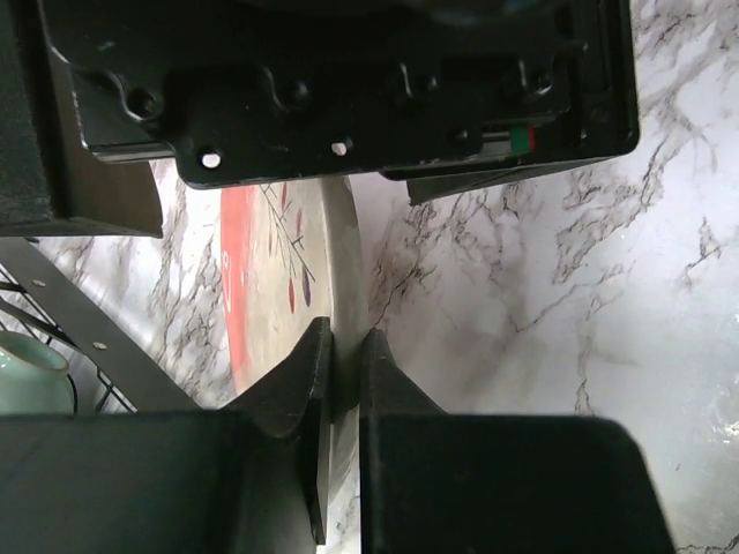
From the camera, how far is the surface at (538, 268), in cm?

roughly 24.2 cm

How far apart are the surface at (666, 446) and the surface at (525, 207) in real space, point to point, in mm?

roughly 135 mm

